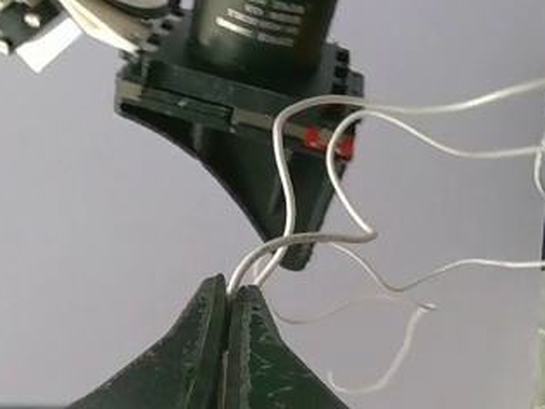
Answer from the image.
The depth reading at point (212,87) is 262 mm.
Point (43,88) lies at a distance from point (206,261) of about 265 mm.
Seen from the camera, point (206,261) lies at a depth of 740 mm.
